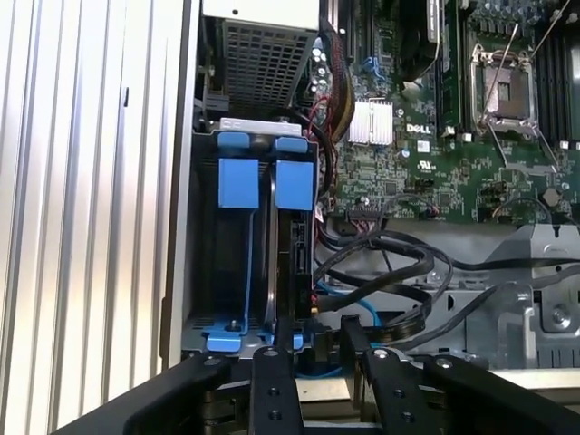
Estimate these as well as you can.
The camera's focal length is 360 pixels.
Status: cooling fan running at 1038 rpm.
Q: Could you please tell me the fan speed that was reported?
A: The reported fan speed is 1038 rpm.
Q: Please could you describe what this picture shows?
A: The picture shows the inside of a computer with a green Dell board, bundles of black cables and a drive bay with blue plastic parts, with black gripper fingers at the bottom edge and a ridged metallic surface on the left.
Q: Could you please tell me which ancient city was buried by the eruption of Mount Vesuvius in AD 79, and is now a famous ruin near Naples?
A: The city was Pompeii.
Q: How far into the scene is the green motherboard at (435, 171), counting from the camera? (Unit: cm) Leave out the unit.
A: 35.8
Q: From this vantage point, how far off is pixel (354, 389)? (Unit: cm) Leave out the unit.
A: 11.9
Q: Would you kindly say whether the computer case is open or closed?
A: The computer case is open, with its insides exposed.
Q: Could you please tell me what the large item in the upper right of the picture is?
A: It is a green computer circuit board.
